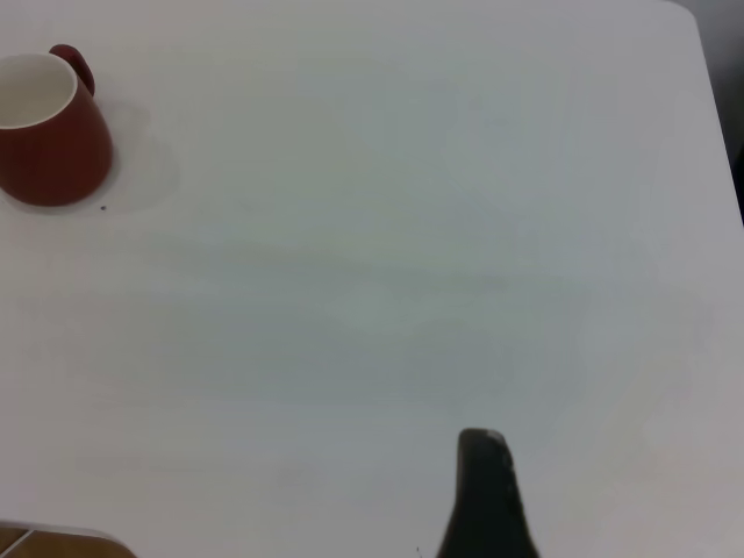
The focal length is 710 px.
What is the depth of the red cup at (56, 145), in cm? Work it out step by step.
Real size ≈ 12.3 cm
Edges: (56, 45), (56, 205)
Size in the image = 205 - 45 = 160 px
Distance from the camera = focal length × real size / size in the image = 710 × 12.3 / 160 = 54.6 cm
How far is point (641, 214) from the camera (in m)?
0.578
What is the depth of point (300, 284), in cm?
53.6
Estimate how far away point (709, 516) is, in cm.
45.9
